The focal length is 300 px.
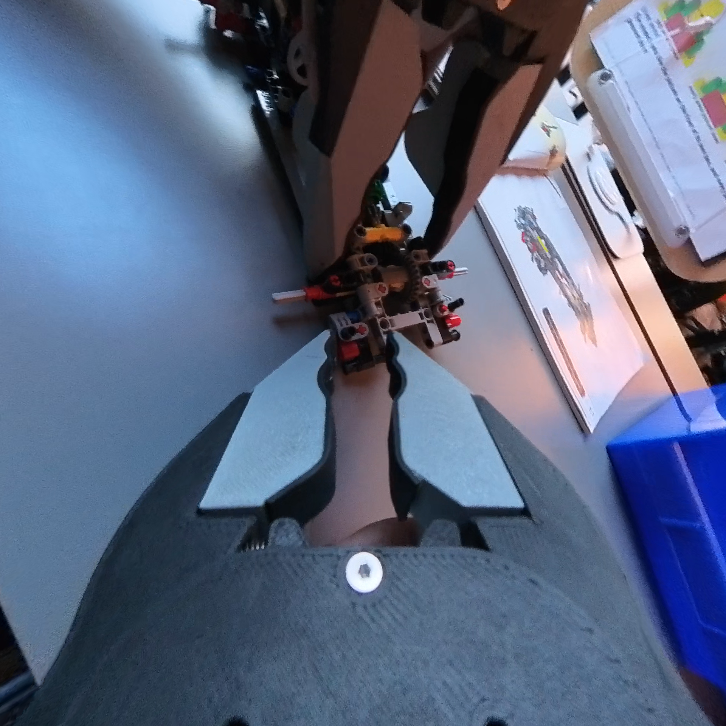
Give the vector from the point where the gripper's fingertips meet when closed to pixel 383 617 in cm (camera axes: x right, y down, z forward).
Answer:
(0.4, 5.1, -10.8)

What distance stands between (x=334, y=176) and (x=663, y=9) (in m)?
0.487

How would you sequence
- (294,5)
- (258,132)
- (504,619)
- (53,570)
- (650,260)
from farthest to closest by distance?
(650,260), (258,132), (294,5), (53,570), (504,619)

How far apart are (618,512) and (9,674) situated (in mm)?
369

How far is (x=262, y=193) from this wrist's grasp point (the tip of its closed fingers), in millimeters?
93

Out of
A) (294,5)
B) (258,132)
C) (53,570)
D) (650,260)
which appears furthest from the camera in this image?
(650,260)

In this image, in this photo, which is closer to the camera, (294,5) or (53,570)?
(53,570)

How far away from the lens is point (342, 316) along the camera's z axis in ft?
0.491

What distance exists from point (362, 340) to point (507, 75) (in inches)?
4.71

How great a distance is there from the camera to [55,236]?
4.39 inches

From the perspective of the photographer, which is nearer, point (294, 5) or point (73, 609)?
point (73, 609)

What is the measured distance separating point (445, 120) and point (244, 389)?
0.514 feet

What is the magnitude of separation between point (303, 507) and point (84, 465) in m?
0.084

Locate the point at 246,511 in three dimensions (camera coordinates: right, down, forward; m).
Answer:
(-0.024, 0.031, 0.063)

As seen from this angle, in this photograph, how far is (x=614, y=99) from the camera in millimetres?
337

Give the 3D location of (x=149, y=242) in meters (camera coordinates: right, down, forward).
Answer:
(-0.089, -0.050, 0.127)

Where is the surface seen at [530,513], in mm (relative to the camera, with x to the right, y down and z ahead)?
(35, 31, 63)

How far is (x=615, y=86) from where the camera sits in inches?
13.08

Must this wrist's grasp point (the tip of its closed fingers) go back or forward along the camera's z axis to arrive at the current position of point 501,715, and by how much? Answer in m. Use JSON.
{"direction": "back", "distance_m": 0.116}

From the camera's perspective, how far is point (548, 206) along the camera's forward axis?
343mm

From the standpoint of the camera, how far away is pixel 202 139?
15.2 centimetres

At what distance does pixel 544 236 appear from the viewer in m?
0.316

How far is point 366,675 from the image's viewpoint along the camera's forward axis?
4.0 cm

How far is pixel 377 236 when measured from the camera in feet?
0.536

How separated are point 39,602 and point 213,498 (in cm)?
7.6

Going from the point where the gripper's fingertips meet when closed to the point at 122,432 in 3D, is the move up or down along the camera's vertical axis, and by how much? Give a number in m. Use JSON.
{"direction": "down", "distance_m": 0.039}

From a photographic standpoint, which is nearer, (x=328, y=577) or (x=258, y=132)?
(x=328, y=577)
